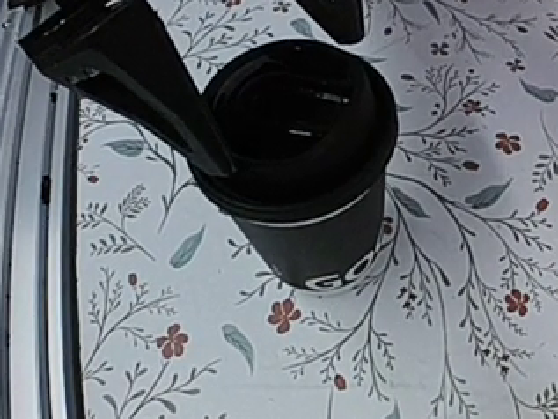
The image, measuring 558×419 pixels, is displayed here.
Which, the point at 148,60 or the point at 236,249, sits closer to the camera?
the point at 148,60

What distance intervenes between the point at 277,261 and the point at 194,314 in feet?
0.253

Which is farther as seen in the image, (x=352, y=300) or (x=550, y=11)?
(x=550, y=11)

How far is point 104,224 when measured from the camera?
0.374 metres

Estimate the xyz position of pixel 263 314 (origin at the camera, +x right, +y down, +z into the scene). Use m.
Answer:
(-0.009, 0.056, 0.320)

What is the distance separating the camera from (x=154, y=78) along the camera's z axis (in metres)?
0.177

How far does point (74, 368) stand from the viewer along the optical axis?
324 millimetres

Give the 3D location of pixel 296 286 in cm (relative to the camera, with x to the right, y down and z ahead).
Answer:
(0.9, 4.1, 31.8)

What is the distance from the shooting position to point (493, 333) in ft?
0.939

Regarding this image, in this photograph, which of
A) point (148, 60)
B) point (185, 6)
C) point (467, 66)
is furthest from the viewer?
point (185, 6)

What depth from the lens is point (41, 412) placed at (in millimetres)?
312

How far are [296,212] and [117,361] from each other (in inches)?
6.38

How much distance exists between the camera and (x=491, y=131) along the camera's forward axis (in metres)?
0.351

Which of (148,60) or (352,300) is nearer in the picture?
(148,60)

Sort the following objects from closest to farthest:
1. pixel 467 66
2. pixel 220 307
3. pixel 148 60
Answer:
1. pixel 148 60
2. pixel 220 307
3. pixel 467 66

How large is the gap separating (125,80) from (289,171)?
0.071 metres

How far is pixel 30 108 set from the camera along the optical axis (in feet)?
1.482

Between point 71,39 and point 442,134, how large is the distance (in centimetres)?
24.9

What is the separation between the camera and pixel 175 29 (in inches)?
18.33

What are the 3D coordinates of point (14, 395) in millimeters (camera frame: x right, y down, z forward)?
(-157, 109, 321)

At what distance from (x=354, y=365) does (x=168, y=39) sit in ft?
0.621

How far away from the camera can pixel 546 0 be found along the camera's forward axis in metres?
0.404

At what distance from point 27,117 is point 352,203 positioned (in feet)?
1.062
